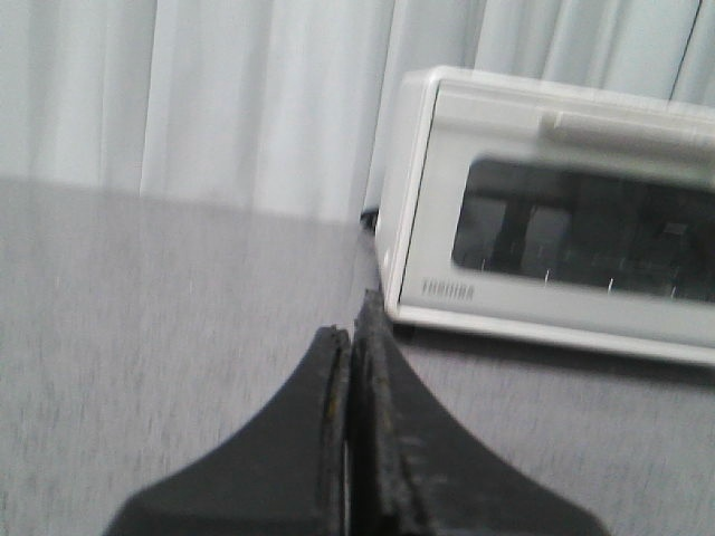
The spot at pixel (158, 303) or the spot at pixel (407, 496): which one is farther away from the camera? Answer: The spot at pixel (158, 303)
Find the depth of the spot at pixel (516, 40). Answer: 730mm
What's farther from the viewpoint: the spot at pixel (234, 121) or the spot at pixel (494, 438)? Answer: The spot at pixel (234, 121)
So is the spot at pixel (464, 86) further from the camera than 240mm, would you say? Yes or no? Answer: Yes
